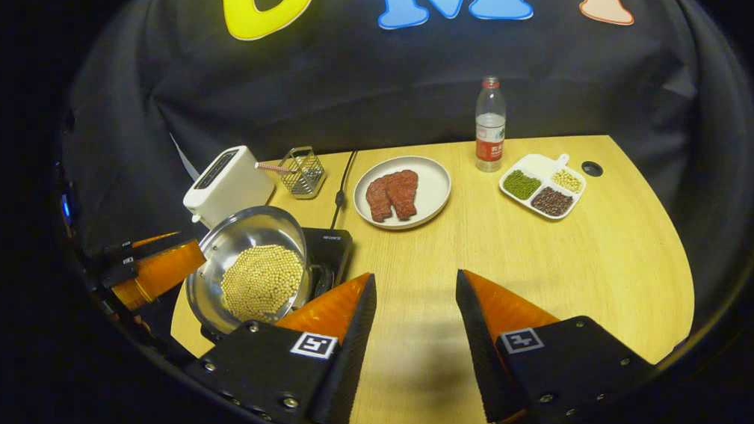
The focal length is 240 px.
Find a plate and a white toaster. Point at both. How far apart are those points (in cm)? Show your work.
Plate: pixel (433, 189), depth ≈ 50.1 cm
White toaster: pixel (234, 185), depth ≈ 43.3 cm
Gap in the image plane ≈ 44.4 cm
Depth gap = 50.1 - 43.3 = 6.8 cm
Total distance = √(gap in the image plane² + depth gap²) = √(44.4² + 6.8²) = 44.9 cm
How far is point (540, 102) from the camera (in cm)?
51.0
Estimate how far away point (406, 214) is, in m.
0.443
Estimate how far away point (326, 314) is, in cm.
9.5
